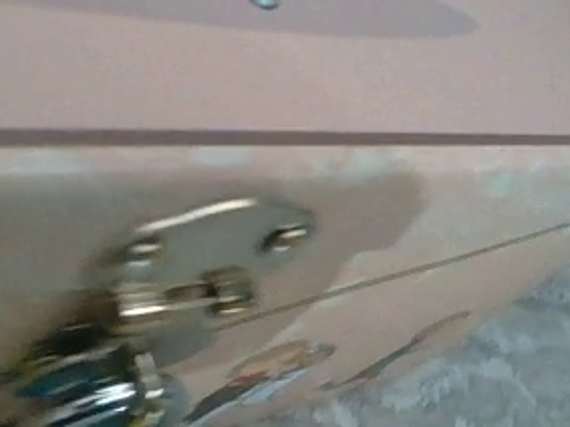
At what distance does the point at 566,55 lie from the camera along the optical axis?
0.377ft

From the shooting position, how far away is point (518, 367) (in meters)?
0.223

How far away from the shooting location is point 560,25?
0.121 meters

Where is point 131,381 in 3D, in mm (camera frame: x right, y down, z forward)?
(-16, 17, 78)

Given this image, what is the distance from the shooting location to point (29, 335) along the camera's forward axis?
70 millimetres

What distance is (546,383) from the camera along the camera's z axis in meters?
0.226

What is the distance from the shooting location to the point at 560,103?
0.105 metres

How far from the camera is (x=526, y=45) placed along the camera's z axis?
11.0cm

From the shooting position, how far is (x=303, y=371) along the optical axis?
134 millimetres

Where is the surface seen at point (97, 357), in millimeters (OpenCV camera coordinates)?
(-19, 14, 77)

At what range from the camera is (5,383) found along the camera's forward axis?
0.077 meters

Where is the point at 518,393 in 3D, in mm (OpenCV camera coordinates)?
(61, 48, 215)
